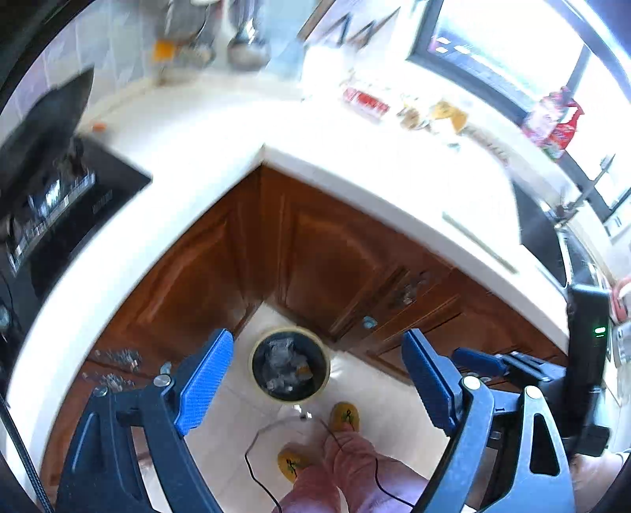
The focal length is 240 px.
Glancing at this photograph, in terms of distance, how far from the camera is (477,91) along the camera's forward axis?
0.513m

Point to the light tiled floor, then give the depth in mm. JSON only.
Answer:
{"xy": [379, 398], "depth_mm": 864}

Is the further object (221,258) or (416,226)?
(221,258)

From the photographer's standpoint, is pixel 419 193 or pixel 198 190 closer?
pixel 198 190

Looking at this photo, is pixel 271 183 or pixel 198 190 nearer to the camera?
pixel 198 190

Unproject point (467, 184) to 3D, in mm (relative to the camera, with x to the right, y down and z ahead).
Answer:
(280, -150, 360)

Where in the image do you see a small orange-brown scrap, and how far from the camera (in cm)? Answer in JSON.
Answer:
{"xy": [303, 369], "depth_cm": 85.3}

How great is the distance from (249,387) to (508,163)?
3.953ft

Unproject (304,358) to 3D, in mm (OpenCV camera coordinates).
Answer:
(-37, 343, 866)

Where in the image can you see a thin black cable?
(250, 466)

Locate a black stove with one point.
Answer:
(59, 205)

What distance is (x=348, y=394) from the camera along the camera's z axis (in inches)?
33.83

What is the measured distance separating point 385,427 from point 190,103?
1225 millimetres

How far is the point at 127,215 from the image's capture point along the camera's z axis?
22.9 cm

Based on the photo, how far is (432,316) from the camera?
460mm

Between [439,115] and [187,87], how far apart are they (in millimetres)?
690

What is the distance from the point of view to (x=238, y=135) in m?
0.331

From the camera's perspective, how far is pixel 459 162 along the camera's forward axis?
1.314ft

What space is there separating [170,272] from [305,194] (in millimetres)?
246

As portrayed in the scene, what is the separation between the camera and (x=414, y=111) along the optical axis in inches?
15.56

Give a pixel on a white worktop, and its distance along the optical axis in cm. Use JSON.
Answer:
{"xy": [221, 131], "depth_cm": 33.5}

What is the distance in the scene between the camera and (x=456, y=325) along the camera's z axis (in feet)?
1.447
